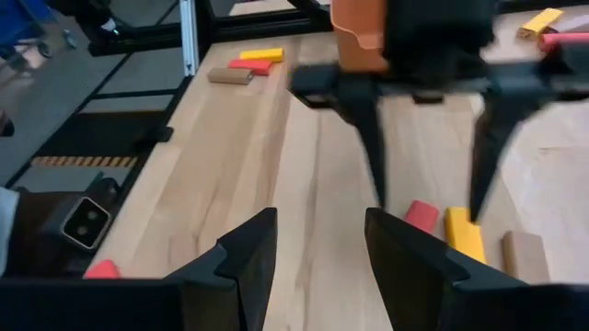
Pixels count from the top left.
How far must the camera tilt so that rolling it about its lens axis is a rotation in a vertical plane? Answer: 48°
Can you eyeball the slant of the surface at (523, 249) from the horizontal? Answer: 8°
